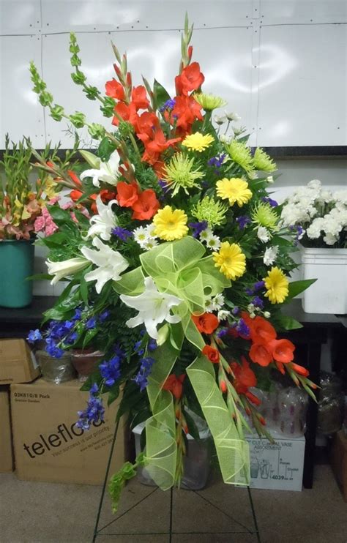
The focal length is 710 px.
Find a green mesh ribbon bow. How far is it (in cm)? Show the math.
Location: (193, 291)
Edges: (171, 243), (224, 480)
Size in pixels = √((224 − 171)² + (480 − 243)²) = 243 px
Physical size ≈ 64.5 cm
Depth = focal length × physical size ÷ size in pixels = 710 × 64.5 ÷ 243 = 188.5 cm
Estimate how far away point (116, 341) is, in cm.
201.9
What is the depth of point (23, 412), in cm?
339.5
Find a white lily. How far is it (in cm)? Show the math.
Location: (151, 308)
Edges: (121, 299), (180, 317)
Size in pixels = √((180 − 121)² + (317 − 299)²) = 62 px
Physical size ≈ 15.6 cm
Depth = focal length × physical size ÷ size in pixels = 710 × 15.6 ÷ 62 = 178.6 cm
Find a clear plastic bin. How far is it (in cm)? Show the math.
Location: (189, 462)
Edges: (136, 454), (210, 464)
Size in pixels = √((210 − 136)² + (464 − 454)²) = 75 px
Physical size ≈ 28.1 cm
Depth = focal length × physical size ÷ size in pixels = 710 × 28.1 ÷ 75 = 266.0 cm
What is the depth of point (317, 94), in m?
3.355
